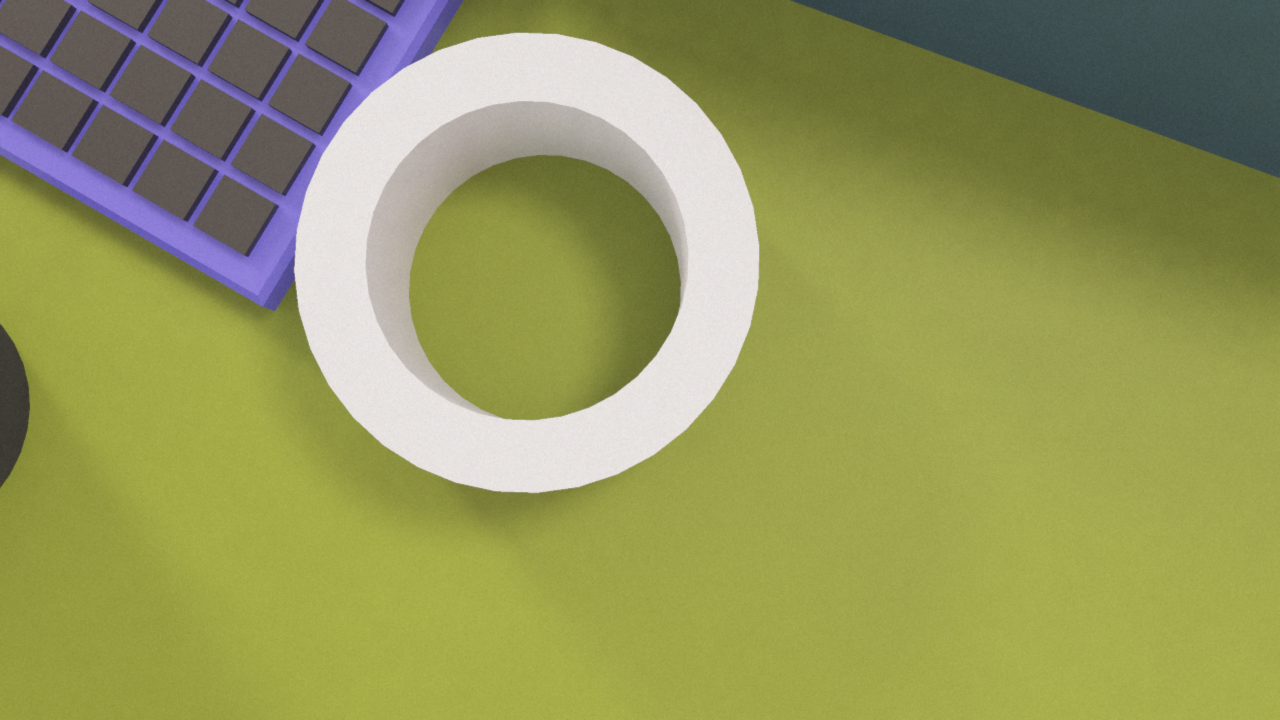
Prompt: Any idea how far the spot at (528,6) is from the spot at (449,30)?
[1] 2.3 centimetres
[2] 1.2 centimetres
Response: 1

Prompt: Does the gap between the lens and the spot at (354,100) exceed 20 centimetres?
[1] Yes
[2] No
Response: 1

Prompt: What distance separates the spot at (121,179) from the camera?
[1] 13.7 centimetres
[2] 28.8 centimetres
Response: 2

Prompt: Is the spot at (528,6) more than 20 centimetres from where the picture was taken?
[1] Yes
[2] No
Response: 1

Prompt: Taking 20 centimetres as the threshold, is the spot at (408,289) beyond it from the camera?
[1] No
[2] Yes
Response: 2

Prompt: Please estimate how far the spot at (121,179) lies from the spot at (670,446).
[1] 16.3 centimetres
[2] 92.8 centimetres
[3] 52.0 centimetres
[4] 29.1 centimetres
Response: 1

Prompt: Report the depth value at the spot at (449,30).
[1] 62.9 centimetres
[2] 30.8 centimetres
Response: 2

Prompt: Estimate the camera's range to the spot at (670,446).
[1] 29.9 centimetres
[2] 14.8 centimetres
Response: 1

